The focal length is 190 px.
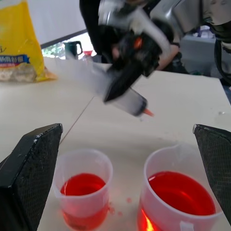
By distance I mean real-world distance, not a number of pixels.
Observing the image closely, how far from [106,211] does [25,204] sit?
226 mm

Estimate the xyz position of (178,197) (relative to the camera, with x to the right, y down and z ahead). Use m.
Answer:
(0.081, 0.107, 0.245)

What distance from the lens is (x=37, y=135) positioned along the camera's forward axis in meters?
0.074

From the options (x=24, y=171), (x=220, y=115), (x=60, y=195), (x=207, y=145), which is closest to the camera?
(x=24, y=171)

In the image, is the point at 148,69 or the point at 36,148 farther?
the point at 148,69

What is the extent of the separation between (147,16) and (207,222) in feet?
0.784

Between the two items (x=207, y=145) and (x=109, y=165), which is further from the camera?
(x=109, y=165)

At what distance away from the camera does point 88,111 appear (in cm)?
47.5

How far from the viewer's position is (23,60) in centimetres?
53.5

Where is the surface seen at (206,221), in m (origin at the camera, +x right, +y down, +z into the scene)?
(0.083, 0.096, 0.172)

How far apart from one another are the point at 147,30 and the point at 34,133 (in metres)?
0.210

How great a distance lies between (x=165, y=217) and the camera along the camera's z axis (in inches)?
7.20

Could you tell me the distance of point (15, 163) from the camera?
0.061 m

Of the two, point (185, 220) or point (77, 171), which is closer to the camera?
point (185, 220)

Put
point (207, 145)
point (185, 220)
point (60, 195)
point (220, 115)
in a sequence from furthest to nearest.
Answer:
point (220, 115) → point (60, 195) → point (185, 220) → point (207, 145)

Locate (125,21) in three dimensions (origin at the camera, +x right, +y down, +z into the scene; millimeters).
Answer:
(13, -118, 239)

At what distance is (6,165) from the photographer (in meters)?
0.061

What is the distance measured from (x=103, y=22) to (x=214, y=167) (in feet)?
0.734

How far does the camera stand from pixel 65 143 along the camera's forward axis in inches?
14.91

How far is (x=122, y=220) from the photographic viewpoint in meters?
0.263

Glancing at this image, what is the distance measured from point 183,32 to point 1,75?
0.525 meters

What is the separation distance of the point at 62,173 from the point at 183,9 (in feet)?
0.865

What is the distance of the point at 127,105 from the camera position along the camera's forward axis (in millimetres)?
281
